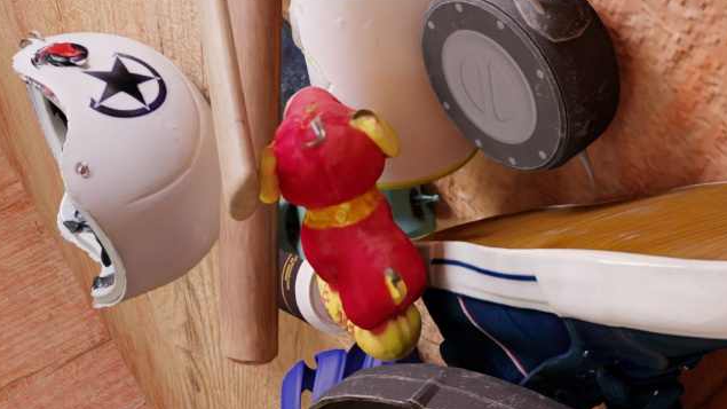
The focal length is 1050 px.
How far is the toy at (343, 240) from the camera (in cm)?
49.1
